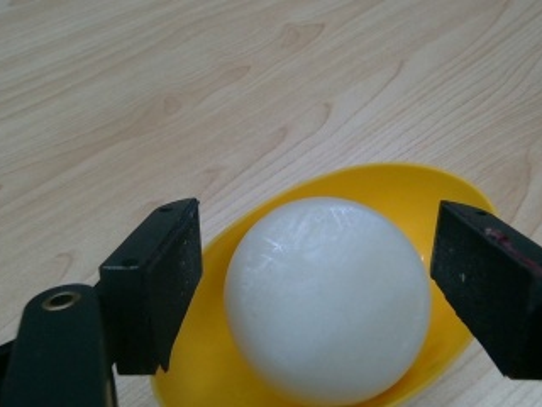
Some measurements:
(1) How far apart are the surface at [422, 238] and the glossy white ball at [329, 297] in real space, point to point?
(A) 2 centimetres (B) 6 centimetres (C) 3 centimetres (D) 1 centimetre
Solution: (B)
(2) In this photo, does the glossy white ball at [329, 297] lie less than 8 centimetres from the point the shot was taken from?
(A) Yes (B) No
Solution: (B)
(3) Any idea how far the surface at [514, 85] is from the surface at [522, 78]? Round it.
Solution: 1 centimetre
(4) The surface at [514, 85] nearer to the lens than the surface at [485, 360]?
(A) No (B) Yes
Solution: (A)
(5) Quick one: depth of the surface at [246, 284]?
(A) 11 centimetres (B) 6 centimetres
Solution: (A)
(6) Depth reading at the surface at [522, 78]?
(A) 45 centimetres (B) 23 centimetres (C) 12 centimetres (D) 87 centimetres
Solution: (B)
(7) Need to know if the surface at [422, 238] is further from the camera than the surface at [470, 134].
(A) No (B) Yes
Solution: (A)
